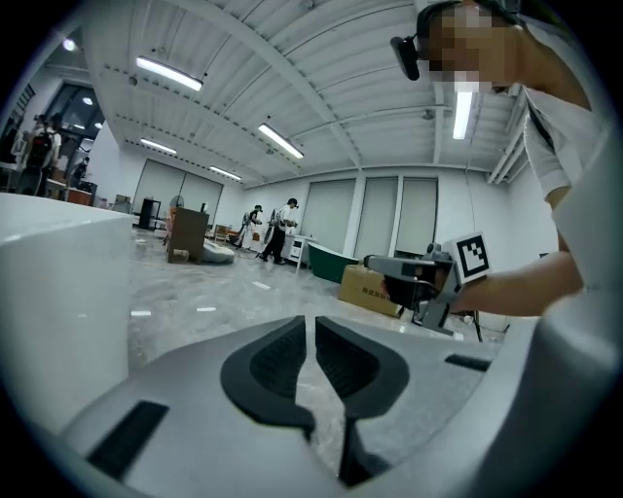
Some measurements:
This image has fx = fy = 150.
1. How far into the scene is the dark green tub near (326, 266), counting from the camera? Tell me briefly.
It's roughly 9.8 feet from the lens.
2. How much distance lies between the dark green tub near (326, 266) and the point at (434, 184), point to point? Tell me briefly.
Just about 10.1 feet.
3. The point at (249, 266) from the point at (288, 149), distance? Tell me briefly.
They're about 8.8 feet apart.
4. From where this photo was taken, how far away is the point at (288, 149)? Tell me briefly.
The point at (288, 149) sits about 9.5 feet away.
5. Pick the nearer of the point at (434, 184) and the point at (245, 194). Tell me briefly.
The point at (434, 184) is in front.
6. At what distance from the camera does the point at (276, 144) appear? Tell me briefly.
I'd estimate 10.8 feet.
